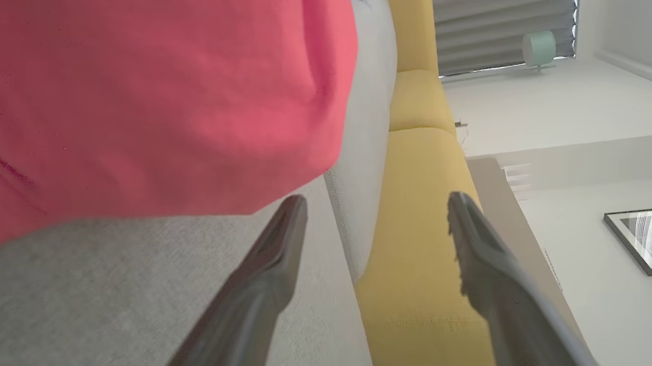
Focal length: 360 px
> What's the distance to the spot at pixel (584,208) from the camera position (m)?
Estimated at 1.73 m.
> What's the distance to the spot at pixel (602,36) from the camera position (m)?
Estimated at 3.13 m.
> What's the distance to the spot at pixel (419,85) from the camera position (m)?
Estimated at 2.26 m.
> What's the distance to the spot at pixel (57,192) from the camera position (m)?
Estimated at 0.11 m.
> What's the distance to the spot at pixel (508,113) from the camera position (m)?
Estimated at 2.39 m.
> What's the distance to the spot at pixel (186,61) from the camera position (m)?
Estimated at 0.09 m.
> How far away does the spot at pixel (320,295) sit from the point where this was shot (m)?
0.36 m from the camera.
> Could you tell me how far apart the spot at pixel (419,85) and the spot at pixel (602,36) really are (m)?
Estimated: 2.46 m.
